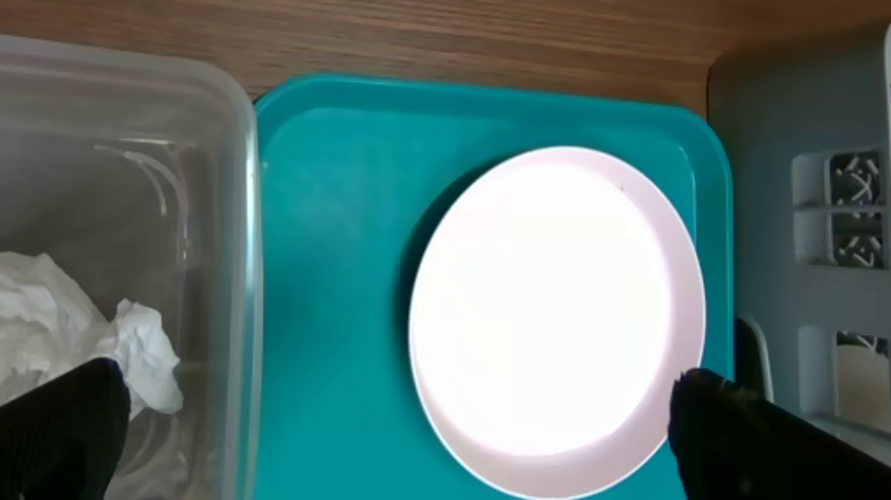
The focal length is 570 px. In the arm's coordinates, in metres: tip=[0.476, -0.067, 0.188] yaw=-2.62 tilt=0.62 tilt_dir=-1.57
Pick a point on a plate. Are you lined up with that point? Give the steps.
Plate: pixel (558, 311)
Where the gripper would land, going straight down: (265, 286)
Error right in the picture ≈ 0.164 m
Error up in the picture ≈ -0.018 m
Picture right, in the arm's axes = (cos(yaw), sin(yaw)) = (cos(-2.62), sin(-2.62)) = (-0.867, -0.498)
Picture up, in the arm's axes = (-sin(yaw), cos(yaw)) = (0.498, -0.867)
Move = error right · picture right + error up · picture up = 0.164 · (-0.867, -0.498) + (-0.018) · (0.498, -0.867) = (-0.151, -0.066) m
New position = tip + move = (0.476, -0.067) + (-0.151, -0.066) = (0.325, -0.133) m
Length of the move = √((-0.151)² + (-0.066)²) = 0.165 m
Lined up (within 0.02 m)? 0.165 ≥ 0.02, so no
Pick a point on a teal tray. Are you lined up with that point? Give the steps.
Teal tray: pixel (377, 146)
Where the gripper would land, going straight down: (265, 286)
Error right in the picture ≈ 0.056 m
Error up in the picture ≈ 0.071 m
Picture right, in the arm's axes = (cos(yaw), sin(yaw)) = (cos(-2.62), sin(-2.62)) = (-0.867, -0.498)
Picture up, in the arm's axes = (-sin(yaw), cos(yaw)) = (0.498, -0.867)
Move = error right · picture right + error up · picture up = 0.056 · (-0.867, -0.498) + 0.071 · (0.498, -0.867) = (-0.013, -0.089) m
New position = tip + move = (0.476, -0.067) + (-0.013, -0.089) = (0.463, -0.156) m
Length of the move = √((-0.013)² + (-0.089)²) = 0.090 m
Lined up (within 0.02 m)? 0.090 ≥ 0.02, so no
